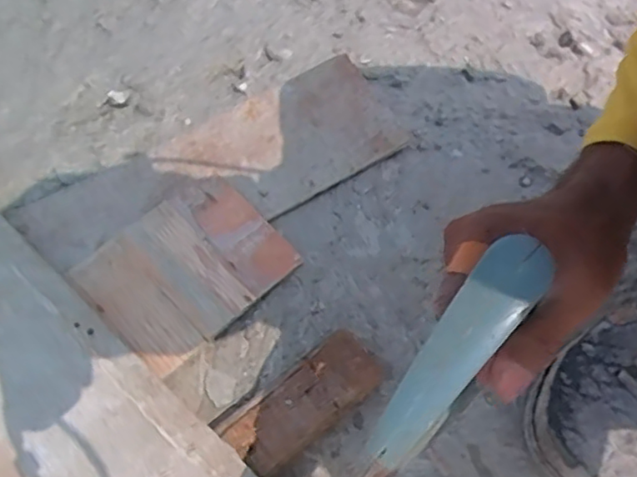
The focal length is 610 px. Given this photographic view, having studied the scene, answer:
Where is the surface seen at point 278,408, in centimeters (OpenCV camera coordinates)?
(-2.9, 12.2, 43.7)

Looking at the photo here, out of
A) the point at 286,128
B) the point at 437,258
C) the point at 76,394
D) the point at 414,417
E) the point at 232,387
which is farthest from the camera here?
the point at 286,128

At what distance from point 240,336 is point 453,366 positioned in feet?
0.896

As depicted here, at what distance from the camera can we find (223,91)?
0.656m

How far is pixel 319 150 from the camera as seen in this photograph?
0.595 metres

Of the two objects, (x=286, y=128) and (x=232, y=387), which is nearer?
(x=232, y=387)

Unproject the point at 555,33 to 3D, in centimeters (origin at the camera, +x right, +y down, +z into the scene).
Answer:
(27.6, -23.8, 70.5)

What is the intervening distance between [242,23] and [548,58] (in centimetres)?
35.2

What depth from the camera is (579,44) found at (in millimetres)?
697

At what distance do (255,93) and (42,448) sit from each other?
390mm

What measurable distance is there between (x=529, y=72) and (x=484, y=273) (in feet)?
1.580

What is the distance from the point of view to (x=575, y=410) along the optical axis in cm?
43.8

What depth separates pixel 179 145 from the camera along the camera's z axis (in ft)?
1.936

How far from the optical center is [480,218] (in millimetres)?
316

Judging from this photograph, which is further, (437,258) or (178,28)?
(178,28)

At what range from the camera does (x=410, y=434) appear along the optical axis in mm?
260

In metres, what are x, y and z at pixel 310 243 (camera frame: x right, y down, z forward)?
(-0.007, 0.005, 0.554)

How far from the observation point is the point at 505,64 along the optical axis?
0.684 meters

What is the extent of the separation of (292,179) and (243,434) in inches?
9.85

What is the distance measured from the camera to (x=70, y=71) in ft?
2.149

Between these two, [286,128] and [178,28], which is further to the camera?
[178,28]

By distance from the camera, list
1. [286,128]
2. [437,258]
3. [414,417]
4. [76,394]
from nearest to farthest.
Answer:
[414,417], [76,394], [437,258], [286,128]

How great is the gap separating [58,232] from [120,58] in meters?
0.233
